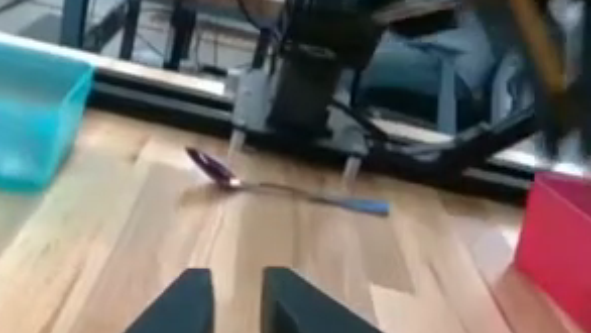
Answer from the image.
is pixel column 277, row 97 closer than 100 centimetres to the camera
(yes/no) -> yes
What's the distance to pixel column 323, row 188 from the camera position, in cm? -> 56.6 centimetres
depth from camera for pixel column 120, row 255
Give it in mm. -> 389 millimetres
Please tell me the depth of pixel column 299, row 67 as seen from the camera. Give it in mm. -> 603 millimetres
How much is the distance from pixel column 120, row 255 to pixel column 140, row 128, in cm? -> 22.0 centimetres
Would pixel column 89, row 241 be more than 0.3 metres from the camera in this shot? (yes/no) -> yes
